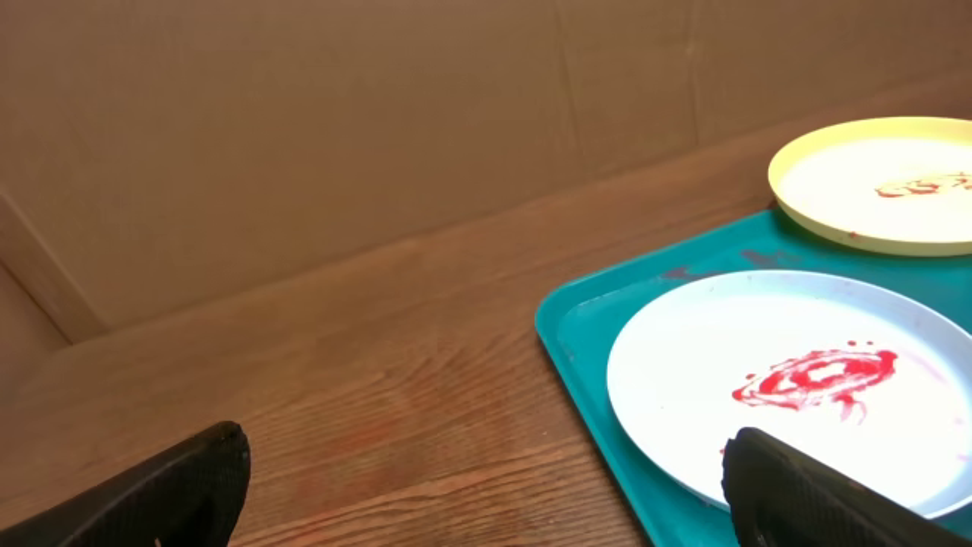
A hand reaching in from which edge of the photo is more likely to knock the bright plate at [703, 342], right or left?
right
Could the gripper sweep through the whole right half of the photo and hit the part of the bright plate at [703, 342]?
yes
